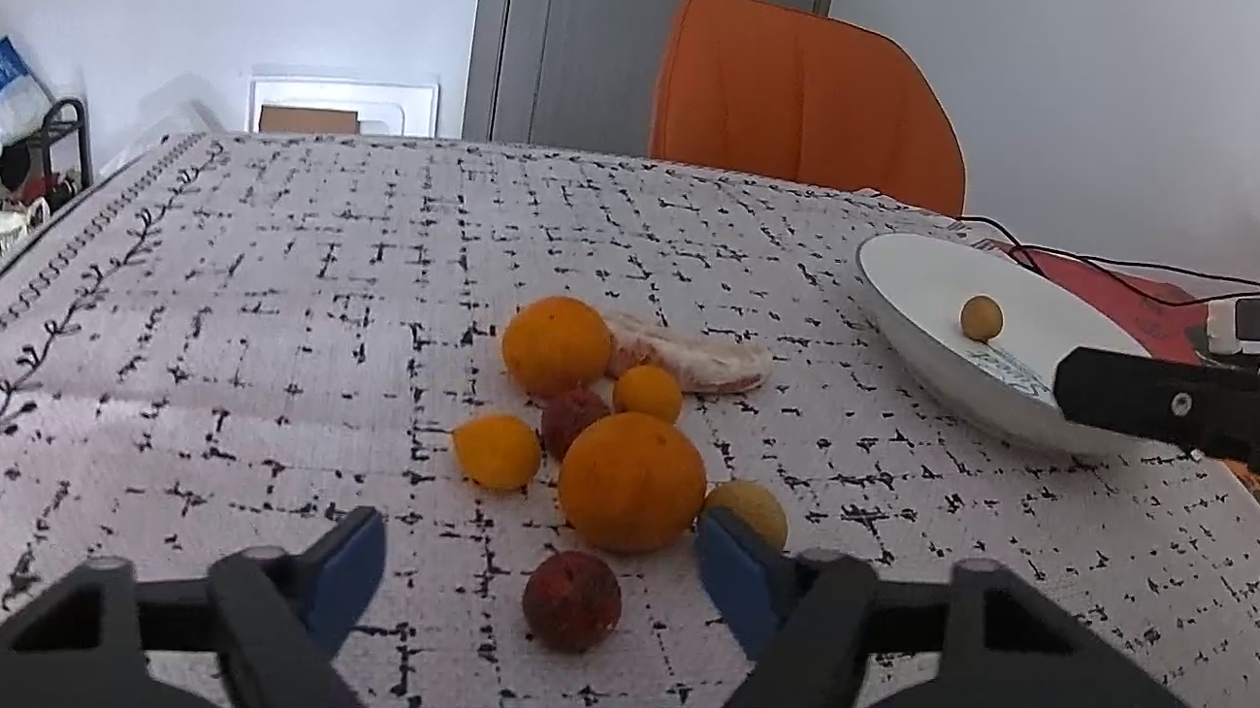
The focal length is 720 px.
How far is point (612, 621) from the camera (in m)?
0.172
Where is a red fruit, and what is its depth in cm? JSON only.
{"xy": [571, 600], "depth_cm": 16.8}
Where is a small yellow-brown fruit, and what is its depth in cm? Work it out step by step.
Position in the image: (496, 452)
Edge pixels: (461, 465), (537, 440)
Span in the image = sqrt((537 - 461)^2 + (465 - 440)^2) = 80 px
Real span ≈ 2.4 cm
Depth = focal length * real span / span in the image = 720 * 2.4 / 80 = 21.6 cm
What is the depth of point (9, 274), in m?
0.279
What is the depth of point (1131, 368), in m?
0.130
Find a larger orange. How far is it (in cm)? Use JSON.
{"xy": [630, 482], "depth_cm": 19.1}
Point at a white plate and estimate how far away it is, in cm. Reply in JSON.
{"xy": [921, 281], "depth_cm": 38.4}
